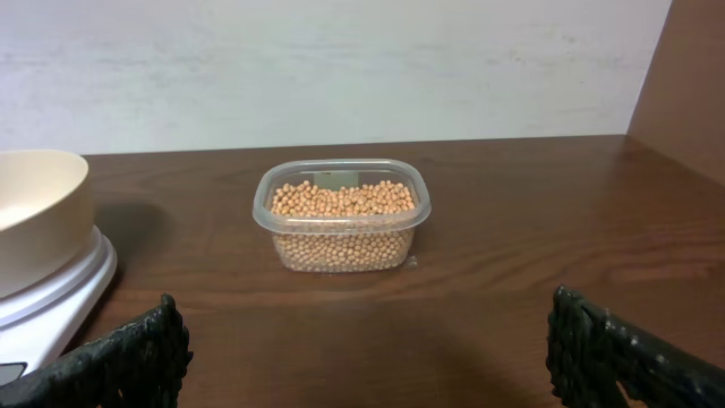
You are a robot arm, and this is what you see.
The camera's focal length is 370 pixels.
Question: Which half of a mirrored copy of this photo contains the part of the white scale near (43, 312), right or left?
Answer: Right.

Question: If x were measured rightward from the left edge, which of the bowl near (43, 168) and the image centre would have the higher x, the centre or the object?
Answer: The centre.

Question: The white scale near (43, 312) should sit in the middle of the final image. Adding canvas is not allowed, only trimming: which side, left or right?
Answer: Right.

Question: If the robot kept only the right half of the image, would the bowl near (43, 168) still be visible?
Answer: No.

